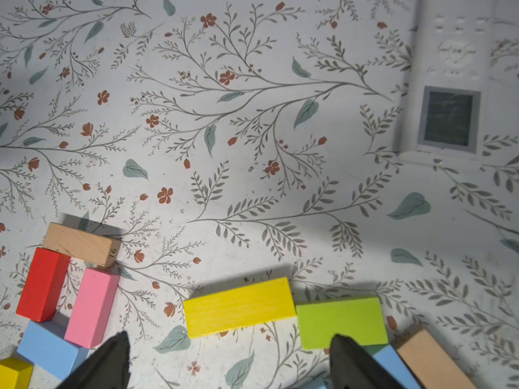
As the wrist camera sees it, which direction, right or left, brings the gripper toward contact with the pink block at x=90, y=313? Answer: Left
Sharing only one half of the picture, right or left, which half would mostly leave out the pink block at x=90, y=313? Answer: Right
If a robot mixed up left and right and fetched what it thought was the right one of the light blue block at x=58, y=356 and the lime green block at x=352, y=317 in this image, which would it bring, the light blue block at x=58, y=356 or the lime green block at x=352, y=317? Answer: The light blue block
If something is placed just right of the light blue block at x=58, y=356 in the picture, is it on the side of the light blue block at x=58, y=356 that faces the lime green block at x=352, y=317? Answer: Yes
